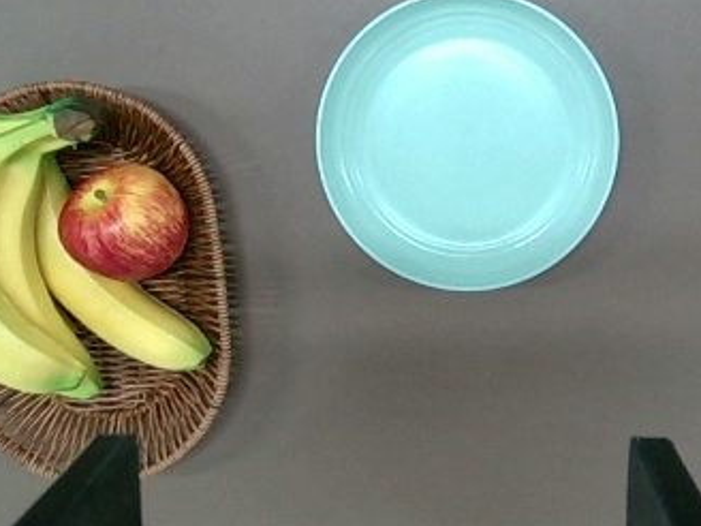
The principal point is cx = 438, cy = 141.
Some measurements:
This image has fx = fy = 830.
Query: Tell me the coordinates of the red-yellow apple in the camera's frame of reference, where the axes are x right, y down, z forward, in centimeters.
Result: [-19.4, 4.8, 51.1]
